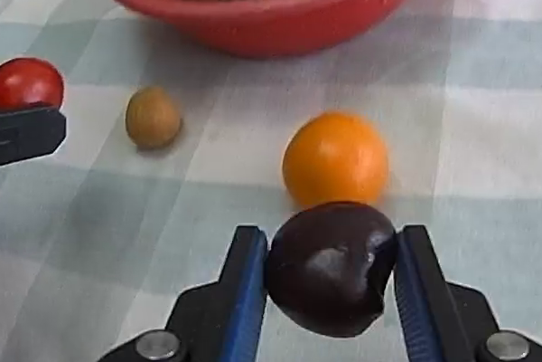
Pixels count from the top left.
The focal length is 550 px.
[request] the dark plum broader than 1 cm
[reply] yes
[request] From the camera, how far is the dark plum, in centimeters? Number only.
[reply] 10.6
